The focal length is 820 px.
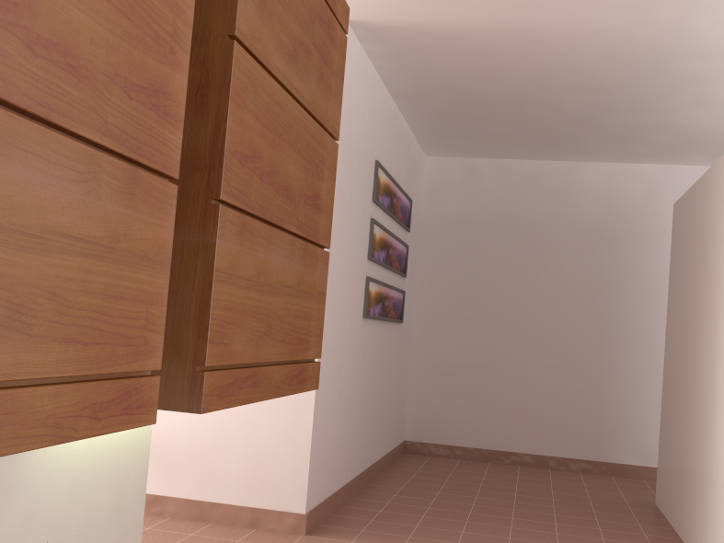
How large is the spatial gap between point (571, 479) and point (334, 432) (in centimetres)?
252

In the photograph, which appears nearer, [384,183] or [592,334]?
[384,183]

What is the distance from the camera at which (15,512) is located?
65.3 inches

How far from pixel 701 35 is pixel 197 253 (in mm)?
3113

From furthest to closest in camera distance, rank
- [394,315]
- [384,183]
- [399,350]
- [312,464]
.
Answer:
[399,350] > [394,315] > [384,183] > [312,464]

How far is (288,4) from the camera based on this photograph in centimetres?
200

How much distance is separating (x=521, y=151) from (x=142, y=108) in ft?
17.9

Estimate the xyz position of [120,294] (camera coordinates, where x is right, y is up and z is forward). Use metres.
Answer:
(-0.38, -0.04, 1.29)

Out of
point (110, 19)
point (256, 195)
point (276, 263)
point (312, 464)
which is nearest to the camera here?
point (110, 19)

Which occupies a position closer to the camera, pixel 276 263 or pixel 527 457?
pixel 276 263

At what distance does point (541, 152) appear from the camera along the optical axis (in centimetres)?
646

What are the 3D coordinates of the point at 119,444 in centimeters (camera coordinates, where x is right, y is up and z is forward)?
(-61, -44, 206)

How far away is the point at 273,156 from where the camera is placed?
196 cm

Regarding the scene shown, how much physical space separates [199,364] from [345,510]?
3.02 metres

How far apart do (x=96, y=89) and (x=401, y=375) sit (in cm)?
537

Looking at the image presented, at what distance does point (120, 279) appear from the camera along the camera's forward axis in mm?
1282

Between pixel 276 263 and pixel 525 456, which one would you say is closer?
pixel 276 263

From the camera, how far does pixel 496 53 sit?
4.33m

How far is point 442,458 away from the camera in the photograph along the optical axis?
21.6 ft

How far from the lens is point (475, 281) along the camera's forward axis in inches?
266

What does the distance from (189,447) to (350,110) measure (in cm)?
188

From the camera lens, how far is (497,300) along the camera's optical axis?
672 cm

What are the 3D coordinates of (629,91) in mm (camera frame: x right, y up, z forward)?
(1562, 1048, 4772)
